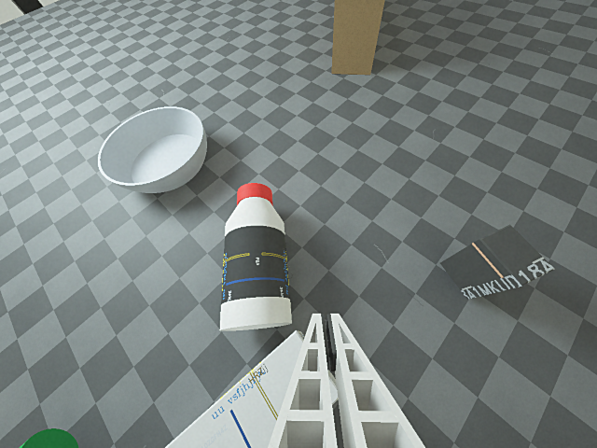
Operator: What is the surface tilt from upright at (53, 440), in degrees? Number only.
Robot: 0
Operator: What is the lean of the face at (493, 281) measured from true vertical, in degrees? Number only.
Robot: 0
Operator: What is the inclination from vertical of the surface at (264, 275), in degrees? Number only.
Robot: 62
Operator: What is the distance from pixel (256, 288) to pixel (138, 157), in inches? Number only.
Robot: 9
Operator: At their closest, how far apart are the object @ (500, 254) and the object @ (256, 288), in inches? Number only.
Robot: 5
